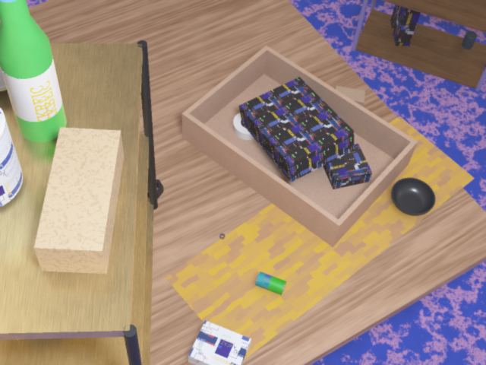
Give the 3D distance separating the box at [80, 201] and the battery at [270, 283].
1) 0.26 m 2) 1.08 m 3) 2.17 m 4) 0.53 m

4

Find the depth of the battery at [270, 283].
1) 0.82 m 2) 1.26 m

2

What's the depth of the box at [80, 201] in this frame?
1) 3.76 m 2) 0.81 m 3) 1.74 m 4) 8.11 m

2

Does the point at [330, 60] lie farther from the camera than the point at [188, 116]?
1) No 2) Yes

2

